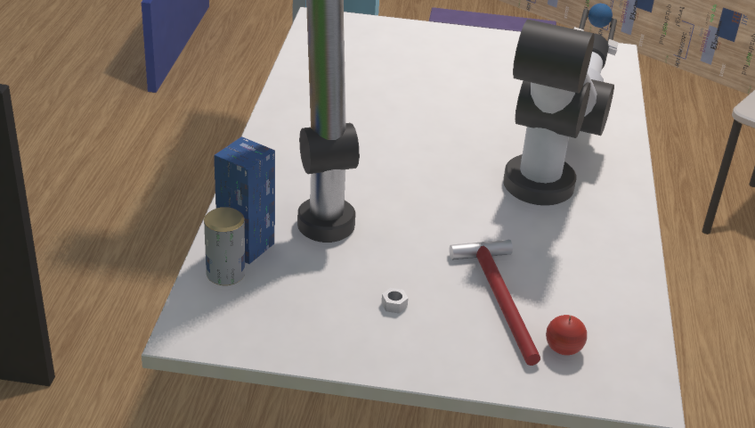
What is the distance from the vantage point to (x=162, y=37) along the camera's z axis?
4.12 metres

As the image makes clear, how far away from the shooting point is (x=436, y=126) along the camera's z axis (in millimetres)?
2312

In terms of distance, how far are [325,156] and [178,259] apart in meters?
1.58

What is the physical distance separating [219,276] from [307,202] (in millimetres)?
249

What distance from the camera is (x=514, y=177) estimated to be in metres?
2.10

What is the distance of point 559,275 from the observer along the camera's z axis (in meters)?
1.92

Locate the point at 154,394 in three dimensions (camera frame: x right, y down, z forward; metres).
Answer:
(-0.587, 0.475, 2.874)

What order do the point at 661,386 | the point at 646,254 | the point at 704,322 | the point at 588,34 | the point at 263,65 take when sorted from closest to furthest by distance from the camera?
the point at 661,386, the point at 588,34, the point at 646,254, the point at 704,322, the point at 263,65

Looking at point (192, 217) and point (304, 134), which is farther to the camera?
point (192, 217)

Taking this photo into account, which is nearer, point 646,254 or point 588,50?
point 588,50

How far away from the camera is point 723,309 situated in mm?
3293

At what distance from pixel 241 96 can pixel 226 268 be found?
2410 mm

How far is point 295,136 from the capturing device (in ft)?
7.37

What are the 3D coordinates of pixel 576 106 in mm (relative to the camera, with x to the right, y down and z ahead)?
(361, -194, 1977)

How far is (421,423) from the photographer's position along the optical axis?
284.4cm

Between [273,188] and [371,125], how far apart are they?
0.48m

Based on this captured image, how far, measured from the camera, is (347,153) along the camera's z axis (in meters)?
1.87
